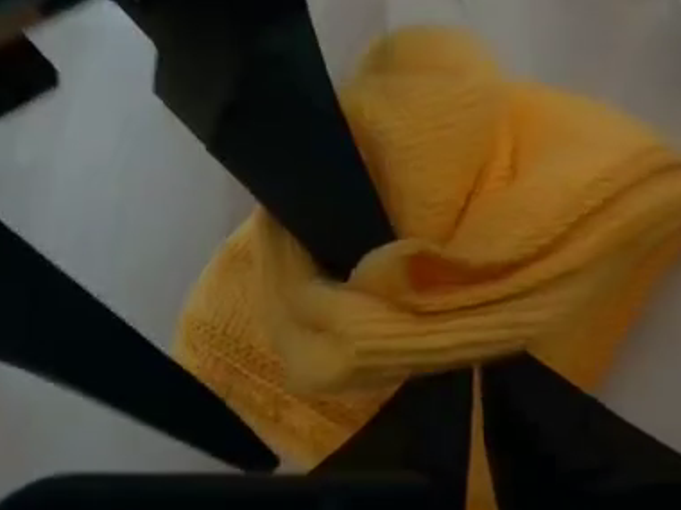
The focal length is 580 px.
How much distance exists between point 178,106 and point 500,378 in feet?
0.288

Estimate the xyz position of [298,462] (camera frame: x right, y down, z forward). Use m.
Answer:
(-0.008, 0.040, 0.113)

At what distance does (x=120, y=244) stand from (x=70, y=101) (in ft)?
0.308

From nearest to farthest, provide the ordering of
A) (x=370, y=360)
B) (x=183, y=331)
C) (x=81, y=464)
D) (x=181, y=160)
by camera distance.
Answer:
(x=370, y=360) → (x=183, y=331) → (x=81, y=464) → (x=181, y=160)

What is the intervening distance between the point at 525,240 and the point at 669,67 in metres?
0.096

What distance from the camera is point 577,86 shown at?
0.163 meters

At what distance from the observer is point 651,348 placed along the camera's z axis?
122mm

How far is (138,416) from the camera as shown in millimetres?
85

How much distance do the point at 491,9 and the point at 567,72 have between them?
0.041m

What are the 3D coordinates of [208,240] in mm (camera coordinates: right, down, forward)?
(-41, -5, 195)

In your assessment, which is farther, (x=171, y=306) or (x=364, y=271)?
(x=171, y=306)

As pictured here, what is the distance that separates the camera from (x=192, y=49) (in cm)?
11.0

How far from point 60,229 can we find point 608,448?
21.5 centimetres

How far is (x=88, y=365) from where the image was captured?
0.271ft

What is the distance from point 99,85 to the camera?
0.266 metres

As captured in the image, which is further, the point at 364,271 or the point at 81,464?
the point at 81,464

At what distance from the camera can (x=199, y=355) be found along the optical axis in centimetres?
12.3

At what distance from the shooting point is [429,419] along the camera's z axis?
7.0cm

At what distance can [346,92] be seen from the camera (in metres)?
0.118

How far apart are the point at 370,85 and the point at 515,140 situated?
0.031 m

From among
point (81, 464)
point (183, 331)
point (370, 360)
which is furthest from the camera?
point (81, 464)

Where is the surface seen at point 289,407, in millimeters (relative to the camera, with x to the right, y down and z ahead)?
(-9, 29, 114)

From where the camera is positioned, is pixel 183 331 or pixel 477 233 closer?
pixel 477 233
